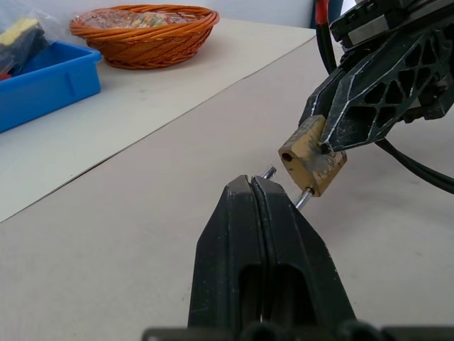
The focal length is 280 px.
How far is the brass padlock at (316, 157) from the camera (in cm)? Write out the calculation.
Physical size ≈ 2.4 cm
Endpoints: (292, 135), (335, 175)
Size in pixels = √((335 − 292)² + (175 − 135)²) = 59 px
Distance = focal length × physical size ÷ size in pixels = 280 × 2.4 ÷ 59 = 11.4 cm
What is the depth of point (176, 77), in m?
0.46
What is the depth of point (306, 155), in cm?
11.0
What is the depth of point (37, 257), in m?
0.21
